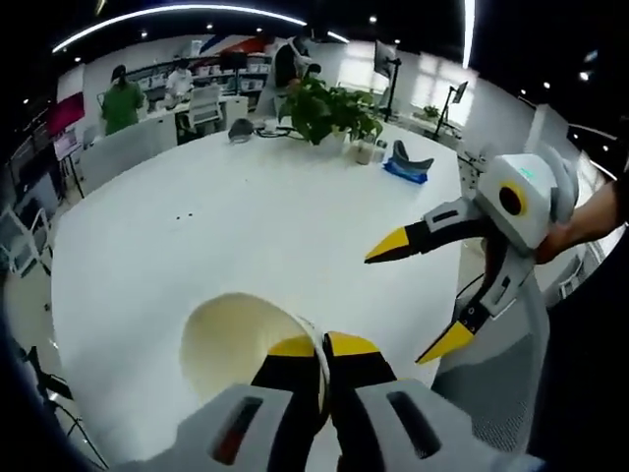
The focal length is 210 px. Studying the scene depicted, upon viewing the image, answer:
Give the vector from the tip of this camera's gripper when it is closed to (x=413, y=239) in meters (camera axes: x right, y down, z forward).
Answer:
(0.091, -0.047, 0.058)

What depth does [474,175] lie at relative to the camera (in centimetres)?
360.3

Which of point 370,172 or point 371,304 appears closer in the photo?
point 371,304

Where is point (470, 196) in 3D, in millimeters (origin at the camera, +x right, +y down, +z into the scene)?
(149, -40, 164)

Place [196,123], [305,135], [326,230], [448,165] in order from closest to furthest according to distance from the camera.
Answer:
[326,230], [305,135], [448,165], [196,123]

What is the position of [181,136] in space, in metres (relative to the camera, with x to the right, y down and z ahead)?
(-1.893, -1.365, 2.131)

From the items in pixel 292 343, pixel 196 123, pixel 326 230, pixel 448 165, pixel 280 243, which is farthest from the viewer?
pixel 196 123

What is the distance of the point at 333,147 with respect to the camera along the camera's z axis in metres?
0.77

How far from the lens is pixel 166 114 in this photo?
163.0 centimetres

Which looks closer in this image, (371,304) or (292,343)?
(292,343)

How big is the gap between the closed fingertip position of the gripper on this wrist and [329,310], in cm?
20.7

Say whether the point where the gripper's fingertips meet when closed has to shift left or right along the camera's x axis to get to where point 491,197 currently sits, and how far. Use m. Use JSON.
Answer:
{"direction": "right", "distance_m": 0.142}

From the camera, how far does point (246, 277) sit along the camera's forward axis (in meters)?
0.34

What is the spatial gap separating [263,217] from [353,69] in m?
5.57

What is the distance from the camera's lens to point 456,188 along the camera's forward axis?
78.3 cm

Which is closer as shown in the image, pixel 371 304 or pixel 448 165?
pixel 371 304

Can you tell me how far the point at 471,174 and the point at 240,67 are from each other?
17.044ft

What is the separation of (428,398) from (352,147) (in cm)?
84.1

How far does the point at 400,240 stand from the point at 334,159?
25.15 inches

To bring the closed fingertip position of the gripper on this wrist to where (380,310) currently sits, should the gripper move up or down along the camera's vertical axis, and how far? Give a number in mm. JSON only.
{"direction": "down", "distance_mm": 75}

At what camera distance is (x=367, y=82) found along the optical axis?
4057mm

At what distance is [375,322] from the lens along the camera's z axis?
12.24 inches

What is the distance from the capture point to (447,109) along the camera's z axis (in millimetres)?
2151

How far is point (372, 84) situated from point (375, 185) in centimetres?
506.5

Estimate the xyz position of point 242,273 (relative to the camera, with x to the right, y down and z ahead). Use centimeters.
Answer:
(-13.6, 6.6, 34.4)

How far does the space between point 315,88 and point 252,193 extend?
1.499ft

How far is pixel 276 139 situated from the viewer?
870 millimetres
